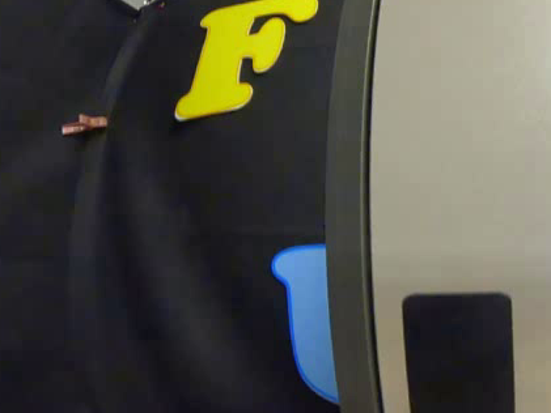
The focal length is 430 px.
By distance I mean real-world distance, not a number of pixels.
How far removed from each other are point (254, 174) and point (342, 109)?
483 mm

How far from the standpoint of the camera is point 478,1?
133mm

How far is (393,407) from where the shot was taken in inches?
4.84

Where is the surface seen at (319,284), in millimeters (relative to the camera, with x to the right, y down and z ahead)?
(55, 111, 529)

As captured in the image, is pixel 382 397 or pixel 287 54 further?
pixel 287 54

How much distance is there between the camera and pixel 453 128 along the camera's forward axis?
5.05 inches

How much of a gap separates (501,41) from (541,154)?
0.053m

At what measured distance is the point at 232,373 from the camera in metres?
0.631

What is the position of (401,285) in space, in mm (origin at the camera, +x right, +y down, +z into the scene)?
(40, 29, 128)

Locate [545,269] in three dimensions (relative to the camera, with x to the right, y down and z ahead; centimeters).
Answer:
(8.1, 2.2, 10.6)

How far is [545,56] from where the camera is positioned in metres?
0.117

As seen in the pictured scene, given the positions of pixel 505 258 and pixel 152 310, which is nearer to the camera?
pixel 505 258

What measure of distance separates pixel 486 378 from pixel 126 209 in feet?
2.370

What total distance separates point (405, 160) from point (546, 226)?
5.3 cm

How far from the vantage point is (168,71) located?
2.543 ft

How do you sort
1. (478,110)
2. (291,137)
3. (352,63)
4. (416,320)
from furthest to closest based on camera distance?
(291,137), (352,63), (478,110), (416,320)

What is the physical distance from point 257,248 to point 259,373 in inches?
8.33

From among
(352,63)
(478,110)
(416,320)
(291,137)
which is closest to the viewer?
(416,320)

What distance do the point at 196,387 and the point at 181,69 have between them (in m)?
0.619

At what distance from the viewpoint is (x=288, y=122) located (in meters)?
0.618

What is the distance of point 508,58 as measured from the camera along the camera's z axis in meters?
0.123

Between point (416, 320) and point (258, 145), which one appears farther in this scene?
point (258, 145)

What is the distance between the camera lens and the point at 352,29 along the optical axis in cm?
15.7
